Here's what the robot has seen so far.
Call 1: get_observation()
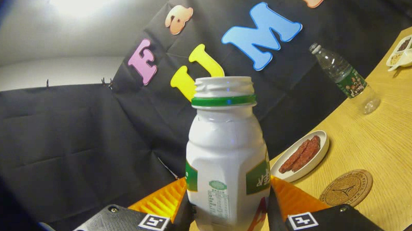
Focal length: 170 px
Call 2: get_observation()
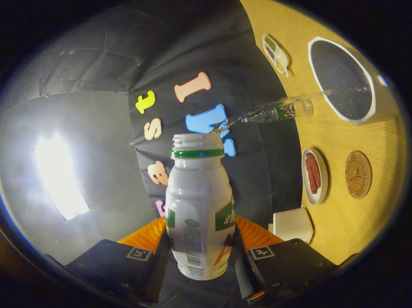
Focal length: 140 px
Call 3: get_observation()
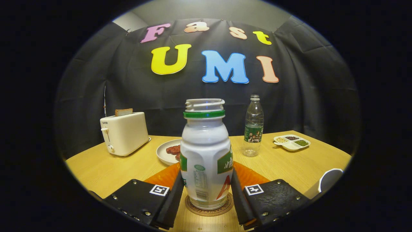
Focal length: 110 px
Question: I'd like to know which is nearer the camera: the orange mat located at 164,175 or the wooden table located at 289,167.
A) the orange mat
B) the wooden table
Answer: A) the orange mat

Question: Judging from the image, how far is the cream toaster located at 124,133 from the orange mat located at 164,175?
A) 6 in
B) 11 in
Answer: B) 11 in

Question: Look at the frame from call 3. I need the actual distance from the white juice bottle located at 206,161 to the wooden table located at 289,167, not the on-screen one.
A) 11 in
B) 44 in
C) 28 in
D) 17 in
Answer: A) 11 in

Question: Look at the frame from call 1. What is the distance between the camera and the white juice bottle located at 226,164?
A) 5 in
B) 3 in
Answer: B) 3 in

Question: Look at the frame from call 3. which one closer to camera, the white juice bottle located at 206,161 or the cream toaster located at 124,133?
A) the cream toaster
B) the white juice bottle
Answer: B) the white juice bottle

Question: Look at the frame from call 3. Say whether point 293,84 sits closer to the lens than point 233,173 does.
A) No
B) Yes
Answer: A) No

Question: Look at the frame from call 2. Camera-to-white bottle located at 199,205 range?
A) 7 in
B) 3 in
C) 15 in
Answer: B) 3 in

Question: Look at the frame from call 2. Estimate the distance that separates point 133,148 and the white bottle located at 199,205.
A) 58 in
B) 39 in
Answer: A) 58 in

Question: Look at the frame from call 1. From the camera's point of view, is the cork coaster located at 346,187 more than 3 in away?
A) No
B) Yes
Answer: B) Yes

